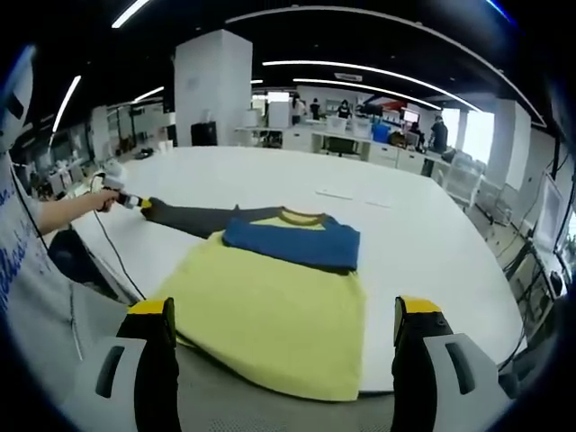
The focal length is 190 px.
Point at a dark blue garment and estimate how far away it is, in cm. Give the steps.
Pixel: (328, 247)
Opposite edges: (224, 232), (358, 245)
Size in pixels = √((358 - 224)² + (245 - 232)²) = 135 px
Physical size ≈ 31.5 cm
Depth = focal length × physical size / size in pixels = 190 × 31.5 / 135 = 44.3 cm
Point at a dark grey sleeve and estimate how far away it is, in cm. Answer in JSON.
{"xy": [194, 220], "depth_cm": 49.3}
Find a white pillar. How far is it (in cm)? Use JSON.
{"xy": [212, 63], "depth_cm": 206.6}
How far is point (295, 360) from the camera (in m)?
0.208
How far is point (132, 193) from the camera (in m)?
0.648
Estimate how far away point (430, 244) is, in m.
0.427
